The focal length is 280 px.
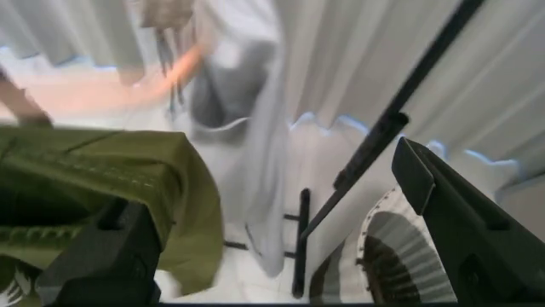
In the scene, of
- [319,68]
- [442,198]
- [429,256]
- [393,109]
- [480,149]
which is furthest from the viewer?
[480,149]

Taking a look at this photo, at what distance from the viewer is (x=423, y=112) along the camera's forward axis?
1.222m

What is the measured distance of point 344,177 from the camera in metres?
0.633

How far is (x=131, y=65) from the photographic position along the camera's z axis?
1.289 metres

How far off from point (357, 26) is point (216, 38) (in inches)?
33.88

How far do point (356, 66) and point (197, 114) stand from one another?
3.003 ft

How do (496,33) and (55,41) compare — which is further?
(55,41)

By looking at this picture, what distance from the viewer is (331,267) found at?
0.783 m

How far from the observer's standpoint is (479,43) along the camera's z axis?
3.014 feet

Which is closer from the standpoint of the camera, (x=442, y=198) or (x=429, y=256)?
(x=442, y=198)

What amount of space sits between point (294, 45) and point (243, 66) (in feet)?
3.028

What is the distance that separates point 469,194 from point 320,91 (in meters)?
1.192

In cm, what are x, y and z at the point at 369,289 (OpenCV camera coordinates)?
(20.5, 28.4, 55.8)

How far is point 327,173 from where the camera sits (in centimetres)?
123.0

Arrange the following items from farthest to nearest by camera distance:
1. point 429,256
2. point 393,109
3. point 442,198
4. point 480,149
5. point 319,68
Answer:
point 480,149, point 319,68, point 429,256, point 393,109, point 442,198

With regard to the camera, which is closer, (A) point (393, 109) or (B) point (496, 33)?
(A) point (393, 109)

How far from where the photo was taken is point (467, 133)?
4.082 feet

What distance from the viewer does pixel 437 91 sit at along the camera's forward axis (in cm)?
112.1

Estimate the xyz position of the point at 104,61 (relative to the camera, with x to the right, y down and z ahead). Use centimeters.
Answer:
(-82.1, -44.3, 135.9)

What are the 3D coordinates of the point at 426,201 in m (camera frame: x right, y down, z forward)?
(0.056, 0.018, 0.097)

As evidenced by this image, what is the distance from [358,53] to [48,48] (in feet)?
4.593

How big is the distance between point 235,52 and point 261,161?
0.133 metres

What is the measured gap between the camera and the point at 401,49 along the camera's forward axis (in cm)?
99.1
